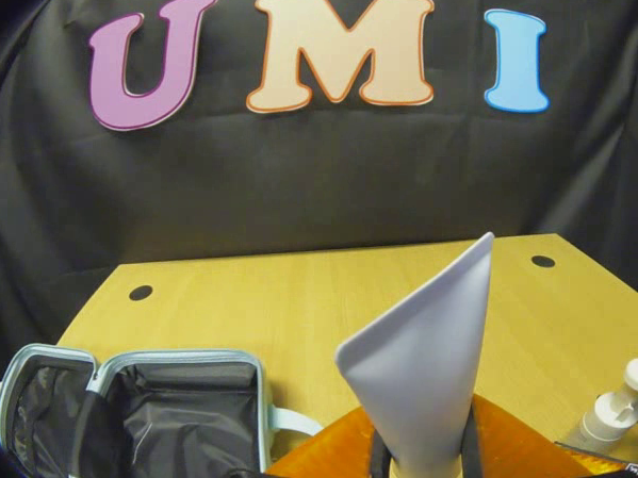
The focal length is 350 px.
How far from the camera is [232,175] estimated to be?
25.50 inches

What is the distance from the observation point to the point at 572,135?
60.9 centimetres

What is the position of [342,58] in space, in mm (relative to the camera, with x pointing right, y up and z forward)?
(14, 367, 538)

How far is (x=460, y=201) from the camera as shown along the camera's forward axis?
69.8 centimetres

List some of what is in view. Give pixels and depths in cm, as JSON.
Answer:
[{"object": "suitcase", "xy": [178, 421], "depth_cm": 31.9}, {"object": "pale tube", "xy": [423, 367], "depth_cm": 8.0}]

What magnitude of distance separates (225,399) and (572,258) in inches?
28.49

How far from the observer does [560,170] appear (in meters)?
0.66

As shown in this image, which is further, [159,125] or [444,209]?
[444,209]

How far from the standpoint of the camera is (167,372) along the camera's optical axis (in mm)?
347

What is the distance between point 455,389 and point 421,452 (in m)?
0.04

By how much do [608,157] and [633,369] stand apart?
78.4cm

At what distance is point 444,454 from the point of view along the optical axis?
93 millimetres

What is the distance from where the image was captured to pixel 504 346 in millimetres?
392

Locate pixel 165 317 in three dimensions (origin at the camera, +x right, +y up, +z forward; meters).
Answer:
(-0.277, -0.143, 0.539)

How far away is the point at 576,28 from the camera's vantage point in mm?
483

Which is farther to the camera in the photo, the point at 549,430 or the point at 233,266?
the point at 233,266

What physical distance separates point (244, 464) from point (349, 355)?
305mm

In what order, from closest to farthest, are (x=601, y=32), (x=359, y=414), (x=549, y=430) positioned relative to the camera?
(x=359, y=414)
(x=549, y=430)
(x=601, y=32)
